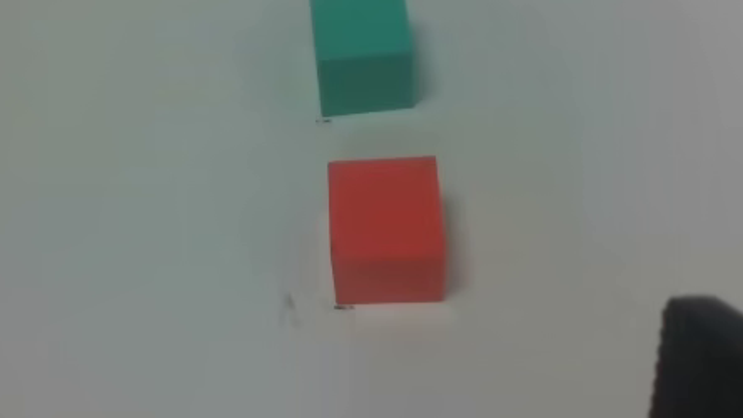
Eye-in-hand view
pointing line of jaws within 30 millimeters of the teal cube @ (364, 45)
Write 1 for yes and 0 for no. 0
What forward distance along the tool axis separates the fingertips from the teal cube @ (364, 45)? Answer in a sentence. In the pointing direction, the distance still to close between the jaws and the teal cube @ (364, 45) is 0.273 meters.
